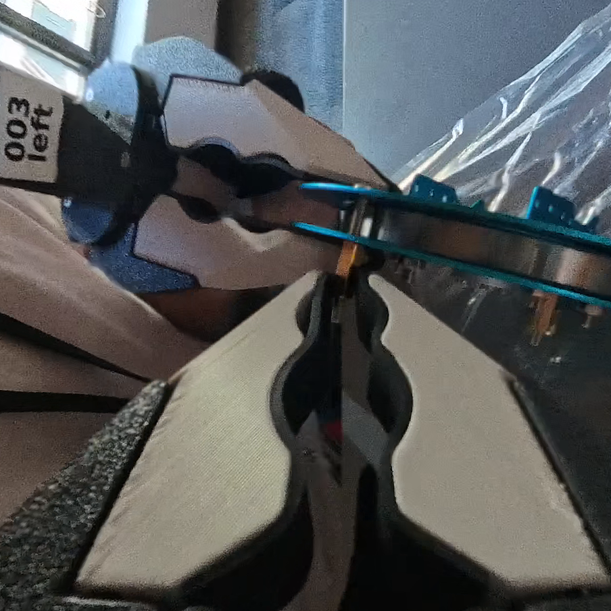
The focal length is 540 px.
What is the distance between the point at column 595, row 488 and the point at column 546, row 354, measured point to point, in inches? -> 5.9 in
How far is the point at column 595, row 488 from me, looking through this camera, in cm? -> 7.1 cm
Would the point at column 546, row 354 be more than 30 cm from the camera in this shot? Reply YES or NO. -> NO
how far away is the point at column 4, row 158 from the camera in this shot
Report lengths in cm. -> 21.8 cm
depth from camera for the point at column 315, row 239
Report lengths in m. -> 0.153 m
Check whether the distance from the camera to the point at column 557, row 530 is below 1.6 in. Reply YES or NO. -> NO
